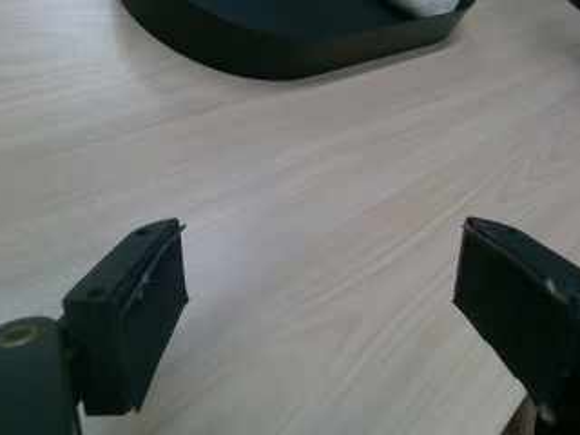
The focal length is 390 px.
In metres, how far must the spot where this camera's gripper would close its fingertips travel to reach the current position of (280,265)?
0.053

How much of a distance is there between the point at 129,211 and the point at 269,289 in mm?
63

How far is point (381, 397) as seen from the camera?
151mm

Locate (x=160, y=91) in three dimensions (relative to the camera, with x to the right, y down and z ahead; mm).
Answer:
(-62, -61, 187)

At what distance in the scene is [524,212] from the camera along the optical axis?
0.243m

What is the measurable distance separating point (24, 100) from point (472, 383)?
22.3 cm

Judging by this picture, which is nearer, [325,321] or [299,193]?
[325,321]

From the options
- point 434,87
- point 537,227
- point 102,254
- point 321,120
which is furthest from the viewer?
point 434,87

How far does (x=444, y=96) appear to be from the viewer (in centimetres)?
27.8

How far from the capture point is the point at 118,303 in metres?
0.066

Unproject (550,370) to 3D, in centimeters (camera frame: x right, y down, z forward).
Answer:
(4.7, 2.8, 7.2)

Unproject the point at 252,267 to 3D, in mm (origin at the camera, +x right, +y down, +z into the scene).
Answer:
(-15, 20, 159)

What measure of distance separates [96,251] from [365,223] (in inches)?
4.66

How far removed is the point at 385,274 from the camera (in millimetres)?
181

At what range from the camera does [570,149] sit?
30.6cm

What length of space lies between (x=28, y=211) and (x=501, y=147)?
0.277 metres

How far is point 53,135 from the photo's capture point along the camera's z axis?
0.513 ft

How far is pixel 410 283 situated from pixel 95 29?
0.645ft

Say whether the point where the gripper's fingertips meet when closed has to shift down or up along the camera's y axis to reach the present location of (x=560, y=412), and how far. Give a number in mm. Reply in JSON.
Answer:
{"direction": "down", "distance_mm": 28}

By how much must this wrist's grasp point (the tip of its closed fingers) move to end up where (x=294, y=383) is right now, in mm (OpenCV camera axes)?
(-6, 52, 28)

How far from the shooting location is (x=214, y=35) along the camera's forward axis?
0.628 feet

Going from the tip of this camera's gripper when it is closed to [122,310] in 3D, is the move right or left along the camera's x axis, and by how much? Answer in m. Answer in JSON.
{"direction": "left", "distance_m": 0.036}

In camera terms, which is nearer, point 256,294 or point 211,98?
point 256,294

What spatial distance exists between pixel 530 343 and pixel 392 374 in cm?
9.0

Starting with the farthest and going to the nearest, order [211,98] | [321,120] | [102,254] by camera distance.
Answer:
[321,120] > [211,98] > [102,254]

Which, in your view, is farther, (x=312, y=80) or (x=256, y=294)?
(x=312, y=80)

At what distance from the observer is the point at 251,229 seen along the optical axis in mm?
168
